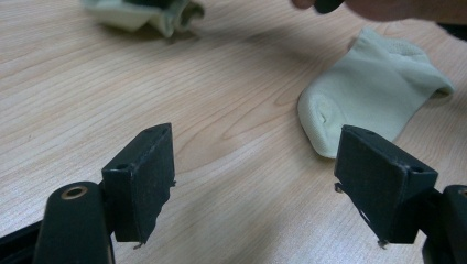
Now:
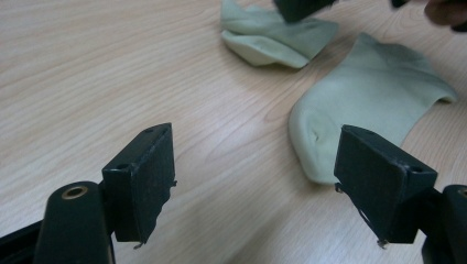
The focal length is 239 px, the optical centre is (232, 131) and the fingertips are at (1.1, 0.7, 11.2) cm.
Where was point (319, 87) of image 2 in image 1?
[326, 76]
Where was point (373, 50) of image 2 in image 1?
[376, 44]
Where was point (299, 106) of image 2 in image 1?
[307, 92]
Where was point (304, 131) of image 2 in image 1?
[313, 113]
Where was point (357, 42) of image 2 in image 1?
[361, 36]
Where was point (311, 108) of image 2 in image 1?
[319, 92]
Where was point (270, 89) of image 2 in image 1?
[280, 76]
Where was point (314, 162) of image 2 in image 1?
[323, 140]
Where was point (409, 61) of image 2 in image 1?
[409, 55]
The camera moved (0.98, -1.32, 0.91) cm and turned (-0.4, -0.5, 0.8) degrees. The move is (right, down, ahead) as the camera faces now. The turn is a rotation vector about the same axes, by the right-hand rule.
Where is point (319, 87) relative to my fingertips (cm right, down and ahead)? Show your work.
In image 1: (326, 76)
Lens distortion: small
Without the rotation = (326, 76) rotated by (0.4, 0.5, -0.8) degrees = (328, 73)
Disparity in y = 73 - 87 = -14 px
Pixels from centre = 73 - 131 = -58 px
Depth = (focal length * move down - pixels from centre * move ahead) / disparity = (239 * (-1.32) - (-58) * 0.91) / (-14) = (-315.48 - (-52.78)) / (-14) = -262.7 / (-14) = 18.8 cm
Right of the camera = (x - centre x) * depth / focal length = (319 - 232) * 18.8 / 239 = 6.8 cm
Down from the camera = (y - centre y) * depth / focal length = (87 - 131) * 18.8 / 239 = -3.5 cm
From the fingertips = (right, down, depth) - fingertips = (6.8, -3.5, 18.8) - (1.1, 0.7, 11.2) = (5.7, -4.2, 7.6) cm
Is that point where the fingertips would close? no
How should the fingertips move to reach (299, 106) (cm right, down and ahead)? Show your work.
In image 1: (307, 92)
Lens distortion: small
Without the rotation = (307, 92) rotated by (0.4, 0.5, -0.8) degrees = (309, 89)
Disparity in y = 89 - 106 = -17 px
Pixels from centre = 89 - 131 = -42 px
Depth = (focal length * move down - pixels from centre * move ahead) / disparity = (239 * (-1.32) - (-42) * 0.91) / (-17) = (-315.48 - (-38.22)) / (-17) = -277.26 / (-17) = 16.3 cm
Right of the camera = (x - centre x) * depth / focal length = (299 - 232) * 16.3 / 239 = 4.6 cm
Down from the camera = (y - centre y) * depth / focal length = (106 - 131) * 16.3 / 239 = -1.7 cm
From the fingertips = (right, down, depth) - fingertips = (4.6, -1.7, 16.3) - (1.1, 0.7, 11.2) = (3.5, -2.4, 5.1) cm
Is that point where the fingertips would close? no
